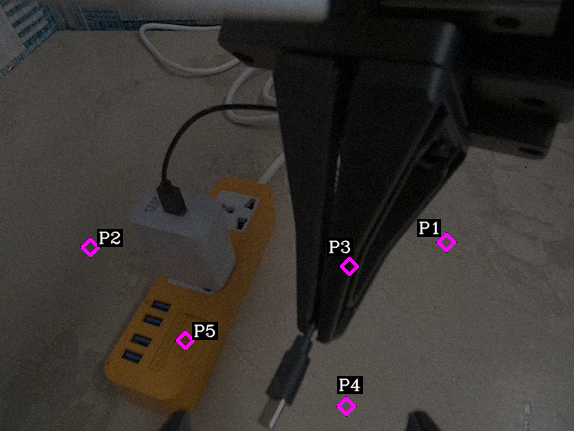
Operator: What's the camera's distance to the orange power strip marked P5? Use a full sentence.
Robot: From the viewpoint of this photo, the orange power strip marked P5 is 8.5 inches away.
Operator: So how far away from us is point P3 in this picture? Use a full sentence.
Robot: The scene depth at point P3 is 4.0 inches.
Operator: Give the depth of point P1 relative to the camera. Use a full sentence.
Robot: Point P1 lies at roughly 11.3 inches from the camera.
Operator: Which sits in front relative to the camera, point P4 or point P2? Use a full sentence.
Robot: Checking point P4 against point P2, the one with less depth is point P4.
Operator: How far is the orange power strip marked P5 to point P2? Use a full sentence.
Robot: The segment joining the orange power strip marked P5 and point P2 has a length of 5.6 inches.
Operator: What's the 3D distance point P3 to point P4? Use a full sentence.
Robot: The Euclidean distance from point P3 to point P4 measures 5.8 inches.
